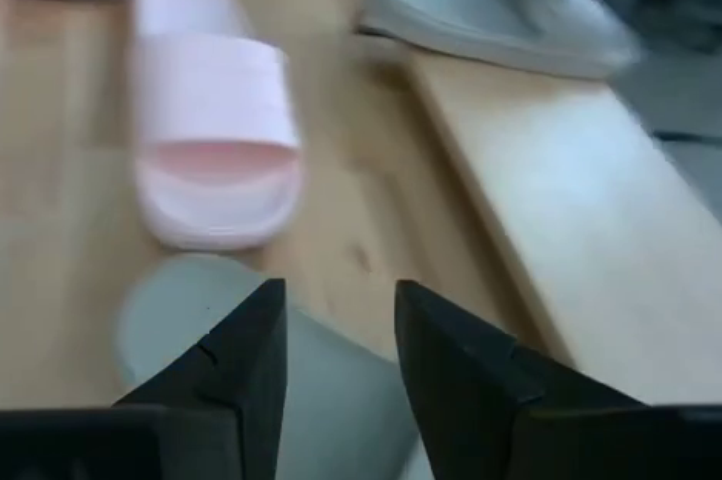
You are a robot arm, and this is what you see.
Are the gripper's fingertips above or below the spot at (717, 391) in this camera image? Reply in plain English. The gripper's fingertips appear above the spot at (717, 391) in the camera image.
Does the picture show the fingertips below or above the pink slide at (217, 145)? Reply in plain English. The fingertips appear below the pink slide at (217, 145) in the picture.
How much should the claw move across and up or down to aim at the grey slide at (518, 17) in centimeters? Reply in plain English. Depth aside, aligning with the grey slide at (518, 17) needs a move of 15.9 centimetres right and 6.3 centimetres up.
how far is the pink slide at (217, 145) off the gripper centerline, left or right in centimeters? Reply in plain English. The side offset from the fingertips to the pink slide at (217, 145) works out to 5.8 centimetres left.
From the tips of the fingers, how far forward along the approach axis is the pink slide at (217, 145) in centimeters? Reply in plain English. The forward distance from the fingertips along the gripper's axis to the pink slide at (217, 145) is 17.4 centimetres.
